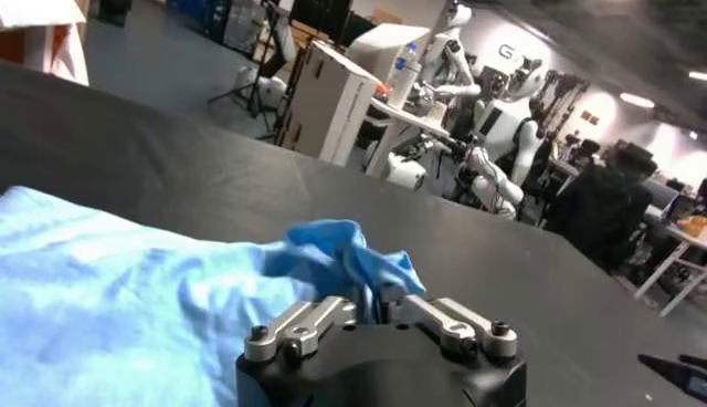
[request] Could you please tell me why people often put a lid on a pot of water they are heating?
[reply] A lid keeps the heat in, so the water boils sooner.
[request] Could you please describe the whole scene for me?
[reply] A gripper is working over a dark tabletop with light blue fabric spread across its left side. Behind the table is a busy indoor workspace with white robots, a cardboard box and other equipment. The view is tilted, and bright lights shine along the far wall and ceiling.
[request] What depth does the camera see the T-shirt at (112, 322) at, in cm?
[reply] 20 centimetres
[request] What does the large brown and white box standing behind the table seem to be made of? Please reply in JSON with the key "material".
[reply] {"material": "cardboard"}
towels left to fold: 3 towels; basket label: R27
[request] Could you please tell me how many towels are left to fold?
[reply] 3 towels
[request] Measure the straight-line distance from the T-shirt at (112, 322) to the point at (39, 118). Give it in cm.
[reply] 29 centimetres
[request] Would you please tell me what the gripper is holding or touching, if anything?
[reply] The gripper is holding a bunched-up part of a blue cloth.
